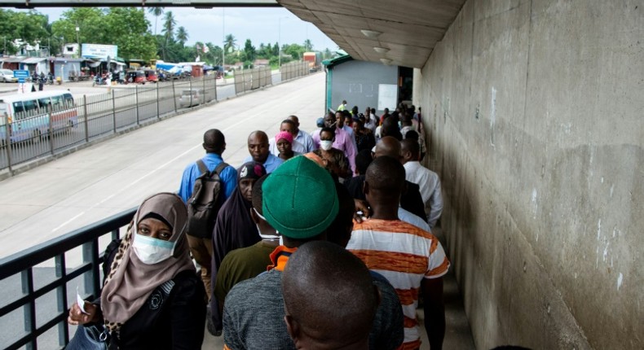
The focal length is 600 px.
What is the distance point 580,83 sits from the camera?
8.36 feet

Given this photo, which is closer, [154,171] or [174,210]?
[174,210]

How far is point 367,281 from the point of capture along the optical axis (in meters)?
1.73

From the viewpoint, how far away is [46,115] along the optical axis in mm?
22359

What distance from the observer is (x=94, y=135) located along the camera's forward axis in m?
27.1

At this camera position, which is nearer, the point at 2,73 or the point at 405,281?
the point at 405,281

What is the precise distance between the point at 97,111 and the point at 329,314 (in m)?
27.8

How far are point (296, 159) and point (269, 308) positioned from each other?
0.69 m

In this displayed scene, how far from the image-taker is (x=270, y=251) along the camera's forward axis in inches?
121

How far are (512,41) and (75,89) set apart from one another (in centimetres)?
6287

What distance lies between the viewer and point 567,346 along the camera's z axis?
104 inches

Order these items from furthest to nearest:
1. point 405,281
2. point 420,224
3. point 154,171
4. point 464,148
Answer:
point 154,171, point 464,148, point 420,224, point 405,281

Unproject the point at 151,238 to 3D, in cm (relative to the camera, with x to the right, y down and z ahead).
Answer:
(-88, 33, 310)

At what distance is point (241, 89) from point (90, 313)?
5106cm

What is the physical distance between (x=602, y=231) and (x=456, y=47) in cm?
654

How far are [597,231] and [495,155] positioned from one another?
2.42 metres

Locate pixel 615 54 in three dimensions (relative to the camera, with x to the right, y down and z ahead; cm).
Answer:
(106, -44, 217)

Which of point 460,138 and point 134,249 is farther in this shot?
point 460,138

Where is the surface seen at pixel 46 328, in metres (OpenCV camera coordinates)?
(-1.72, 0.96, 3.76)

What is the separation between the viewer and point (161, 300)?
3006 mm

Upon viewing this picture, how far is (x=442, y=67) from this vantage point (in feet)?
37.5

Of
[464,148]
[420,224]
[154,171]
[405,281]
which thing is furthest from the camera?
[154,171]

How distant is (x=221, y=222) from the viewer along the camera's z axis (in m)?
4.35
